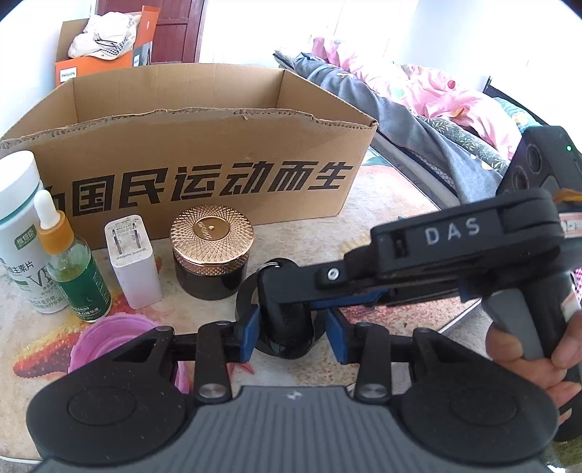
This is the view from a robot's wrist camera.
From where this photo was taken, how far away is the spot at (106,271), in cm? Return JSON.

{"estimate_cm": 18.1}

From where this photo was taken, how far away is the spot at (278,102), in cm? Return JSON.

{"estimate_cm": 37.2}

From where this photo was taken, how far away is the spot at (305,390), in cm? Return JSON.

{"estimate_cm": 6.2}

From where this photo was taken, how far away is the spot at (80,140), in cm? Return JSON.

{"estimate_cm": 12.2}

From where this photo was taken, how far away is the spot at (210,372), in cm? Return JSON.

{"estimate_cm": 6.8}

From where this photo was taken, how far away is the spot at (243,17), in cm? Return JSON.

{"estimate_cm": 139.3}

